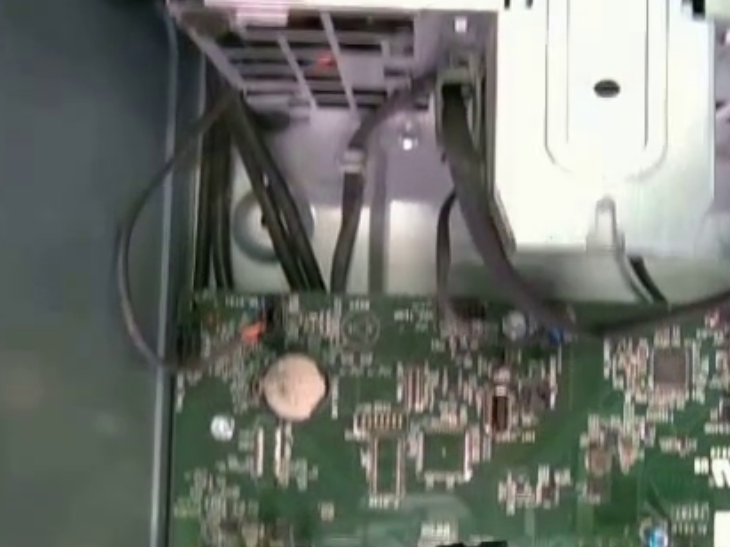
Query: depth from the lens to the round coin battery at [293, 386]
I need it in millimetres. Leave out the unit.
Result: 229
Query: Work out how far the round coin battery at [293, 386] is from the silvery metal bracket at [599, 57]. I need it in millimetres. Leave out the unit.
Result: 136
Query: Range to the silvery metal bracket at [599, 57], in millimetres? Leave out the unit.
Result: 151
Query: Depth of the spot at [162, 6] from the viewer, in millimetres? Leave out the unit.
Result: 223
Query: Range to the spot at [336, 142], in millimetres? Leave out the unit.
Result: 255
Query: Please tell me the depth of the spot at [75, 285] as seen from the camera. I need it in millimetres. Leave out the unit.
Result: 178
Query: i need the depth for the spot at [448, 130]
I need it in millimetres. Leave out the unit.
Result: 167
